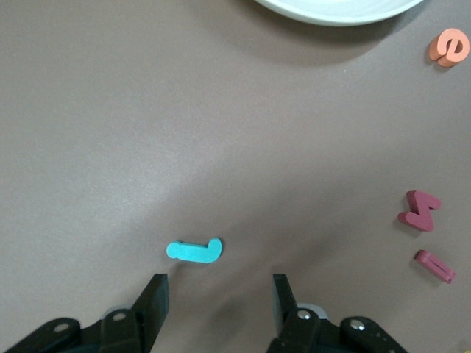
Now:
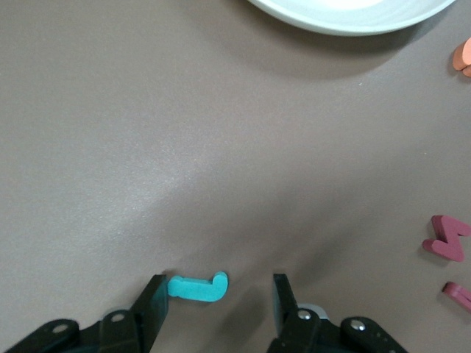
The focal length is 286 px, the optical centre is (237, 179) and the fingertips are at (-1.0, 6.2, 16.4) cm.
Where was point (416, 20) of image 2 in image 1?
[396, 11]
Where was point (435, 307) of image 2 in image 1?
[408, 274]
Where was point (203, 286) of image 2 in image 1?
[199, 249]
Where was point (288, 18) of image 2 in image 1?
[279, 9]
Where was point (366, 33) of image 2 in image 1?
[351, 24]
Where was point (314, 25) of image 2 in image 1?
[303, 15]
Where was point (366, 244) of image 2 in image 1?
[353, 225]
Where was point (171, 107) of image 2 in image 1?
[172, 89]
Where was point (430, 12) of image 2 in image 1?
[409, 4]
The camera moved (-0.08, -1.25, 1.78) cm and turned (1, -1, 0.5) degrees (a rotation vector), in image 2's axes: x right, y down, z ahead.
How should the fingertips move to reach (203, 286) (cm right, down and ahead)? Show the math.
In image 1: (199, 249)
Lens distortion: small
Corrected for the turn = (199, 249) rotated by (-1, 1, -0.5) degrees = (205, 254)
Shift in y = 254 - 286 = -32 px
Pixels from centre = 254 - 179 = 75 px
Depth = (focal length * move down - pixels from centre * move ahead) / shift = (286 * (-1.25) - 75 * 1.78) / (-32) = (-357.5 - 133.5) / (-32) = -491 / (-32) = 15.3 cm
Right of the camera = (x - centre x) * depth / focal length = (203 - 237) * 15.3 / 286 = -1.8 cm
Down from the camera = (y - centre y) * depth / focal length = (286 - 179) * 15.3 / 286 = 5.7 cm
Offset = (right, down, depth) - fingertips = (-1.8, 5.7, 15.3) - (-1.0, 6.2, 16.4) = (-0.8, -0.5, -1.1) cm
Is that point where the fingertips would close? yes
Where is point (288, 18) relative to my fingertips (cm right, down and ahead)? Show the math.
In image 1: (279, 9)
Lens distortion: small
Corrected for the turn = (279, 9) rotated by (-1, 1, -0.5) degrees = (282, 15)
Shift in x = 282 - 288 = -6 px, too small to triangulate
Estimated depth ≈ 15.4 cm
Right of the camera = (x - centre x) * depth / focal length = (288 - 237) * 15.4 / 286 = 2.7 cm
Down from the camera = (y - centre y) * depth / focal length = (18 - 179) * 15.4 / 286 = -8.7 cm
Offset = (right, down, depth) - fingertips = (2.7, -8.7, 15.4) - (-1.0, 6.2, 16.4) = (3.7, -14.9, -1.0) cm
Is that point where the fingertips would close? no
